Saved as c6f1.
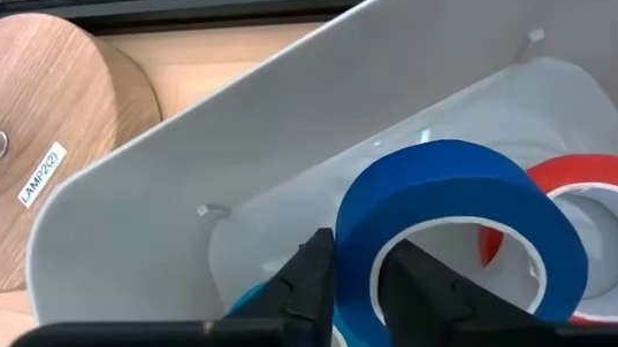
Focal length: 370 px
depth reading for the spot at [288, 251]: 16.0 centimeters.
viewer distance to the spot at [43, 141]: 16.9 centimeters.
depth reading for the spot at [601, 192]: 10.7 centimeters.
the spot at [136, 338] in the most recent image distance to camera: 3.6 centimeters.
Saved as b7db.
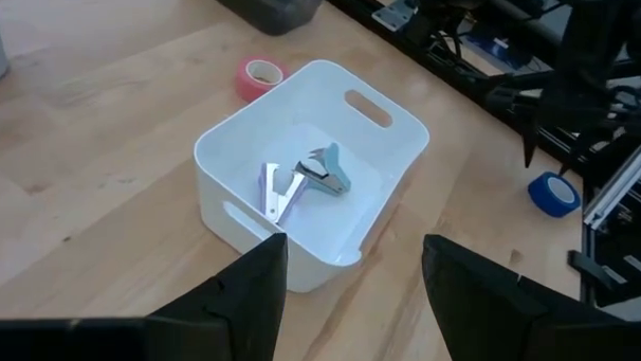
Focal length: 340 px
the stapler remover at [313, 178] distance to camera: 33.3 centimeters.
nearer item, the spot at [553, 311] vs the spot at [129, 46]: The spot at [553, 311].
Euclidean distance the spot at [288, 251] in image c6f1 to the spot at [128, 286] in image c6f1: 6.4 centimeters.
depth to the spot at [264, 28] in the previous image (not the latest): 18.0 centimeters.
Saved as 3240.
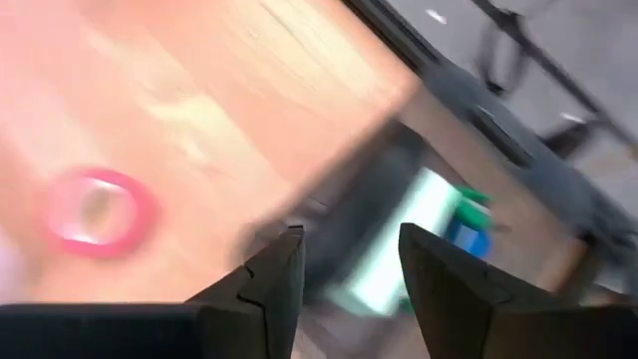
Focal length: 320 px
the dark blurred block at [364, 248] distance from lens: 20.2 centimeters.
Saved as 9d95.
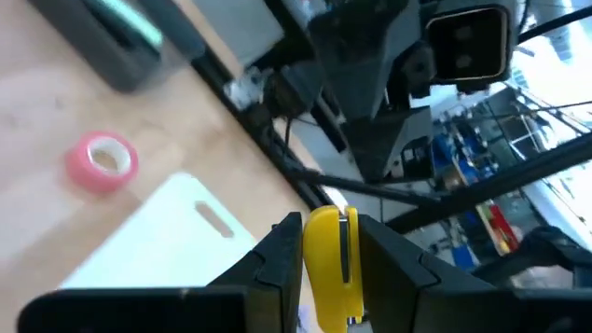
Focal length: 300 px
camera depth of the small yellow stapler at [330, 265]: 9.1 centimeters.
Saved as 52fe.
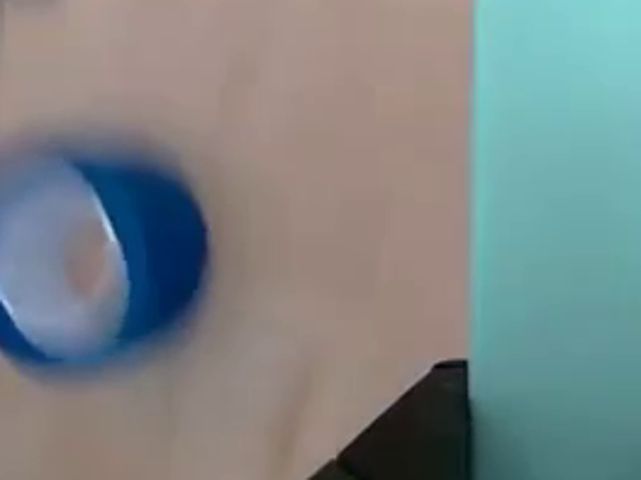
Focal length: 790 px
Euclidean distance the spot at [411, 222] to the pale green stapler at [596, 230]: 11.7 centimeters.
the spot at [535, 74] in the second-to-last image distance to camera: 405.8 centimeters.
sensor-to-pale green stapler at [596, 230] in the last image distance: 8.4 centimeters.
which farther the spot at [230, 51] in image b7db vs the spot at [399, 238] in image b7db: The spot at [230, 51] in image b7db.
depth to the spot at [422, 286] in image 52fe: 20.0 centimeters.
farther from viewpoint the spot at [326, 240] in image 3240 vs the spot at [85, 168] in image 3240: The spot at [85, 168] in image 3240.
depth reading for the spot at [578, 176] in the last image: 8.4 centimeters.
